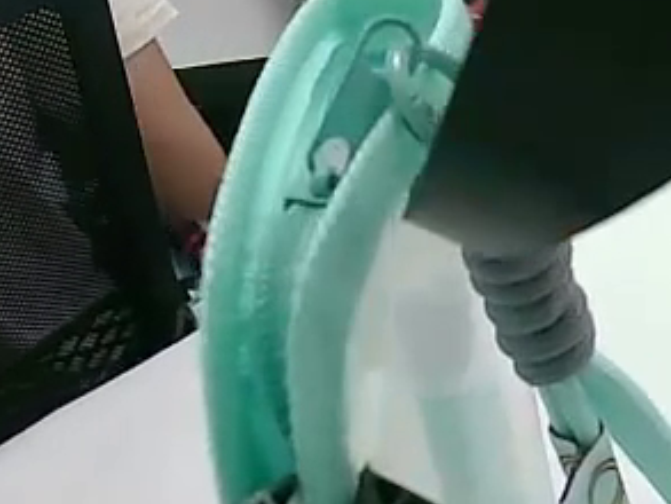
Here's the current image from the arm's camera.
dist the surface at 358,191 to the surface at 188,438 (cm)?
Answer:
31.5 centimetres
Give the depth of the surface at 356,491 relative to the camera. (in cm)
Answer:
13.1 centimetres
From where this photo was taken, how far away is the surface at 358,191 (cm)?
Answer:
12.4 centimetres
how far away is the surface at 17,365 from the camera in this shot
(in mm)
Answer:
731 millimetres
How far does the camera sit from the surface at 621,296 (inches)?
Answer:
16.9 inches
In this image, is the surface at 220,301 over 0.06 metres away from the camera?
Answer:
Yes
